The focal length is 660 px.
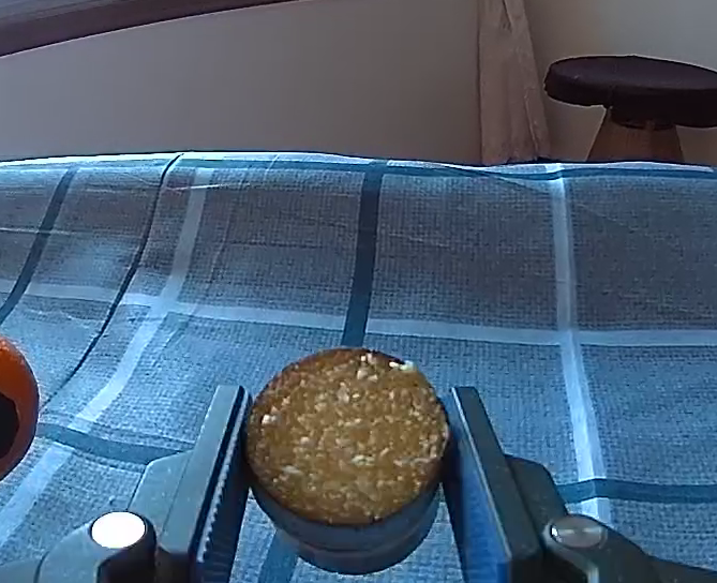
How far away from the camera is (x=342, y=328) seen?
12.80 inches

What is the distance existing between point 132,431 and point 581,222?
0.245 metres

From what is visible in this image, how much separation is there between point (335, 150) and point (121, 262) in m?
1.553

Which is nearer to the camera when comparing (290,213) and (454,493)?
(454,493)

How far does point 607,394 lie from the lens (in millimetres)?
272

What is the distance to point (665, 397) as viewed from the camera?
268 millimetres

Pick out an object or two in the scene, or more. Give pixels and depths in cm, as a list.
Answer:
- blue checked tablecloth (656, 311): 31.0 cm
- round crumb-topped cake (347, 442): 10.5 cm

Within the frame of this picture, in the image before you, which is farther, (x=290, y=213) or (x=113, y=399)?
(x=290, y=213)

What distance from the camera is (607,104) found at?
1780 millimetres

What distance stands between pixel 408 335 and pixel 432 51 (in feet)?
6.455

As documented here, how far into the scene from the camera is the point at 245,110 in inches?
62.02

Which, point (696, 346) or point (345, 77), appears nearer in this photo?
point (696, 346)

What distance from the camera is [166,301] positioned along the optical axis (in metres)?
0.346

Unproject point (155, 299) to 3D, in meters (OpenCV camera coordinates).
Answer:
(-0.110, 0.005, 0.348)

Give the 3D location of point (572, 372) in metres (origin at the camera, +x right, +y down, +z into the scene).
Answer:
(0.098, 0.038, 0.289)

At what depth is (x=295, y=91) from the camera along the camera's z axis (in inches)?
66.41

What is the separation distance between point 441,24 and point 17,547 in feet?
7.138

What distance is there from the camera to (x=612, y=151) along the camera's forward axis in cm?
189.7
